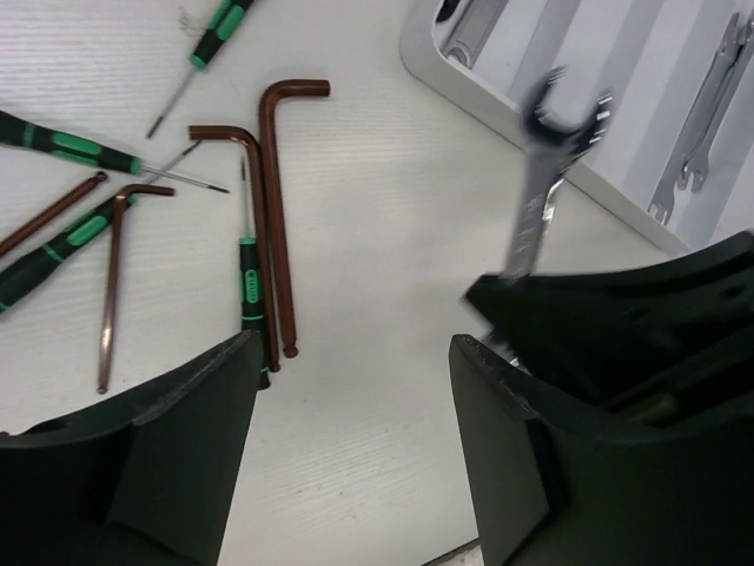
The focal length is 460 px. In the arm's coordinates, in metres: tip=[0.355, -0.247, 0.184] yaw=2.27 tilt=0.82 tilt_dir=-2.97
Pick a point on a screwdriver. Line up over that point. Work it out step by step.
Screwdriver: at (213, 41)
Where the gripper would land: (243, 273)
Offset right in the image ≈ -0.011 m
Offset up in the image ≈ 0.130 m
Image right, in the arm's axes = (cos(yaw), sin(yaw)) = (cos(2.27), sin(2.27)) = (-0.644, 0.765)
Image up, in the arm's axes = (-sin(yaw), cos(yaw)) = (-0.765, -0.644)
Move = offset right * image right + offset up * image up = -0.011 * (-0.644, 0.765) + 0.130 * (-0.765, -0.644) = (-0.092, -0.092) m
New position = tip + move = (0.355, -0.247) + (-0.092, -0.092) = (0.263, -0.339) m
Length of the move = sqrt((-0.092)^2 + (-0.092)^2) = 0.130 m
Lined up before moving (within 0.02 m)? 0.130 >= 0.02, so no
